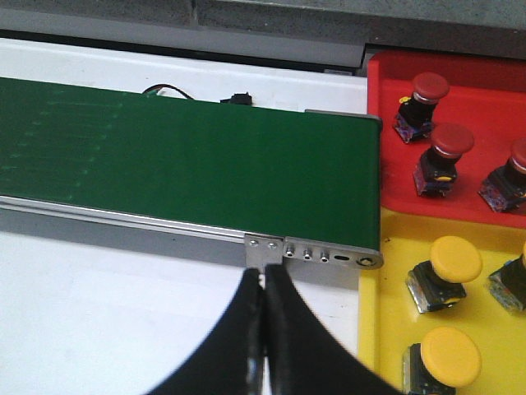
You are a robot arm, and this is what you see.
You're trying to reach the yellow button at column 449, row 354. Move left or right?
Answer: right
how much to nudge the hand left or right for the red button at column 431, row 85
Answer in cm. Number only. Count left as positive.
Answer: -17.1
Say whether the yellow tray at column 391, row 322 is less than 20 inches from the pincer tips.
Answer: Yep.
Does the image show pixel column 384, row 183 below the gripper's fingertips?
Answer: Nope.
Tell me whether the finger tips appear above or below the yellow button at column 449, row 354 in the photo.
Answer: Above.
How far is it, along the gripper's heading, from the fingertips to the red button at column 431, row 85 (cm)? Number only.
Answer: 33.4
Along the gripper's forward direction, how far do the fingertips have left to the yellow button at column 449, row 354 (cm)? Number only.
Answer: 11.4
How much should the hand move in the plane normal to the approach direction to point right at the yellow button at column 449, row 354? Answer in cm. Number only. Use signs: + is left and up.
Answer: (-12.0, -12.4)
